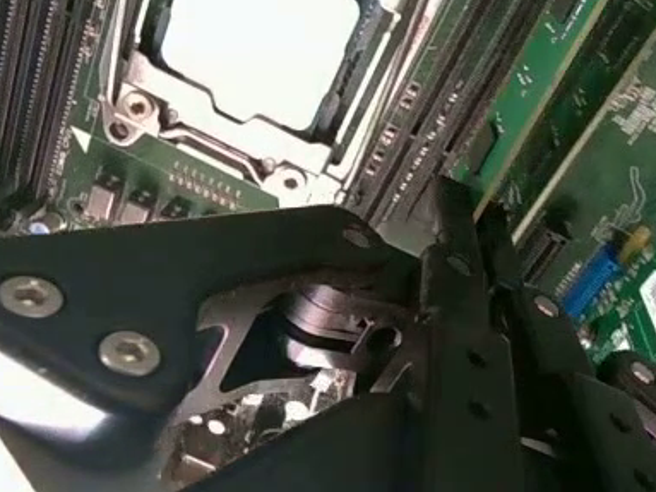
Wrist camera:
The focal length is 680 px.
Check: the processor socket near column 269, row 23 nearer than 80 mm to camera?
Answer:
no
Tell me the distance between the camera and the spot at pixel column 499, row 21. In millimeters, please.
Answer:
166 mm
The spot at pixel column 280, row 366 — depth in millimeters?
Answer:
109 mm
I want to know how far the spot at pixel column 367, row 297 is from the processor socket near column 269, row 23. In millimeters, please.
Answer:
88 mm
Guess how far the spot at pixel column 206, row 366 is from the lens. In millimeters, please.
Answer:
98 mm
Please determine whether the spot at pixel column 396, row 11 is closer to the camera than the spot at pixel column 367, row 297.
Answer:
no
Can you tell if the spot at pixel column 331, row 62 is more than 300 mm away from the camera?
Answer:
no
